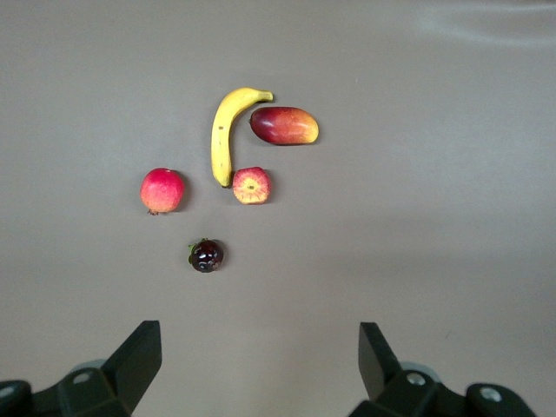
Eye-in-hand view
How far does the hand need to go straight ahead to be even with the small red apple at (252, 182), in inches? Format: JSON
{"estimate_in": 16.6}

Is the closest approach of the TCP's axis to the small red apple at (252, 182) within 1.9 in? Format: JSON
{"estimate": false}

